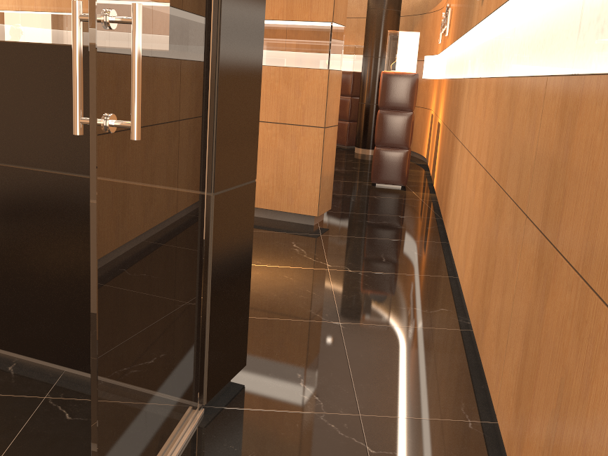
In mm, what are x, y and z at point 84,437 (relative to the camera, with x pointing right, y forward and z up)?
(-835, 2365, -795)

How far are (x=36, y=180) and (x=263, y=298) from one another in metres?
1.72

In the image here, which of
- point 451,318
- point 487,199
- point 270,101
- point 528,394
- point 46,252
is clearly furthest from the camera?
point 270,101

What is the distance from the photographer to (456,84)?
6053mm

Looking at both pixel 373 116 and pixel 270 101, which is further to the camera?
pixel 373 116

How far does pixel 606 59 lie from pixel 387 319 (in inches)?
93.3

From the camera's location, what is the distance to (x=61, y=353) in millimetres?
2761

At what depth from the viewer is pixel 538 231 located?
7.03 feet

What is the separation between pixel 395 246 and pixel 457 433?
2868mm

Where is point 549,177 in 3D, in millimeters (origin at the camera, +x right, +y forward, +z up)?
(806, 2061, 165)

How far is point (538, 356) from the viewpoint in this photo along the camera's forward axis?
1.98 meters

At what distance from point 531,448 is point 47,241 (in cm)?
204

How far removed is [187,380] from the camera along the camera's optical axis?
237cm

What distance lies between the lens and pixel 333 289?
4198mm

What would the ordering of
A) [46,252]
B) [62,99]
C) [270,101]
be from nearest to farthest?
[62,99] → [46,252] → [270,101]

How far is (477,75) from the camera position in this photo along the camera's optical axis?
442 centimetres

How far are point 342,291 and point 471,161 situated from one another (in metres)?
1.24

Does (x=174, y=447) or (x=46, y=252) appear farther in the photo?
(x=46, y=252)

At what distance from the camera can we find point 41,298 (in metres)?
2.73

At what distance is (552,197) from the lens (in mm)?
1990

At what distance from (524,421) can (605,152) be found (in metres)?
0.98

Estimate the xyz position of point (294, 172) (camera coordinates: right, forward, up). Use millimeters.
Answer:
(-92, 5812, 523)

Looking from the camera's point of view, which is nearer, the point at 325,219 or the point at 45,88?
the point at 45,88
